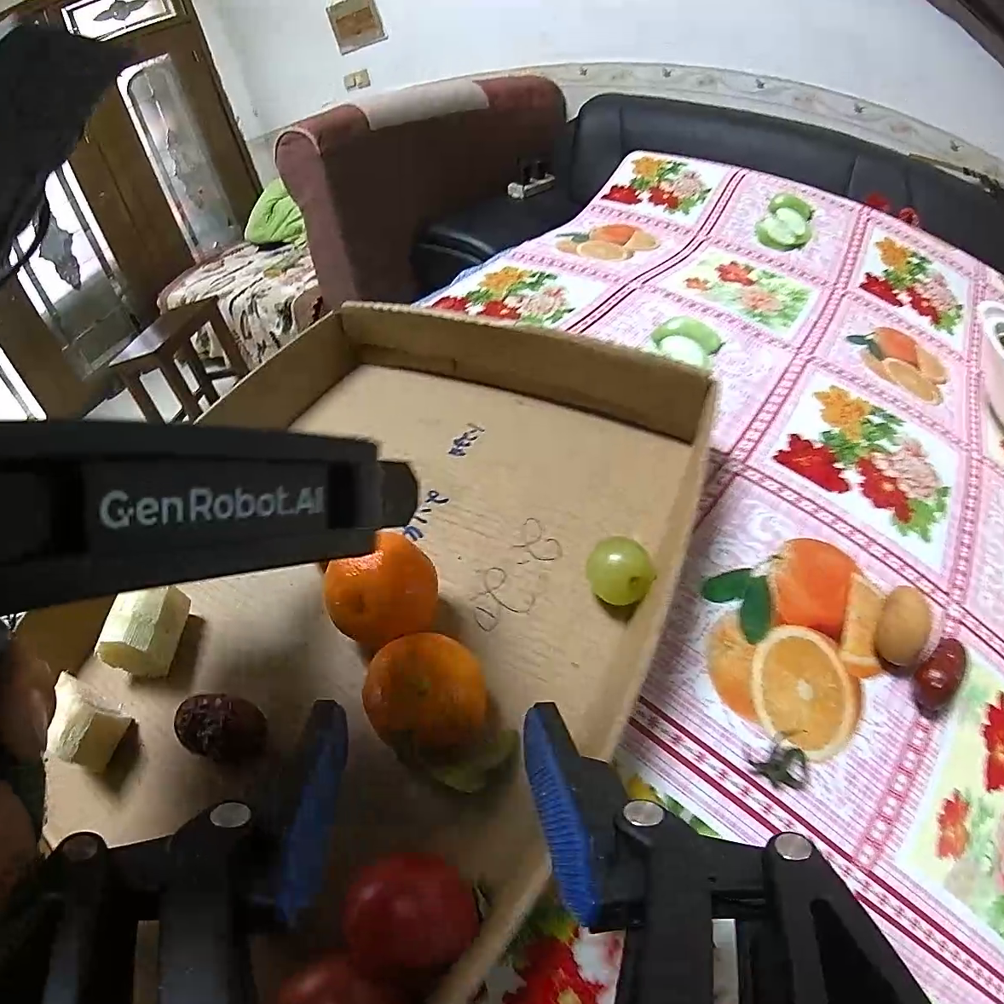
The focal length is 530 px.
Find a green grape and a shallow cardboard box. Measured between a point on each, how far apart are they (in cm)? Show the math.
Green grape: at (620, 571), depth ≈ 15.9 cm
Shallow cardboard box: at (537, 352), depth ≈ 22.2 cm
Difference across the image ≈ 10.2 cm
Depth difference = 22.2 − 15.9 = 6.3 cm
Total distance = √(difference across the image² + depth difference²) = √(10.2² + 6.3²) = 12.0 cm
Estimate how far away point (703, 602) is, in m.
0.167
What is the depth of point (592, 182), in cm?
112.3
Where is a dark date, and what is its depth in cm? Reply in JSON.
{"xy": [214, 724], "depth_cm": 14.8}
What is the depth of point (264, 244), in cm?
199.1
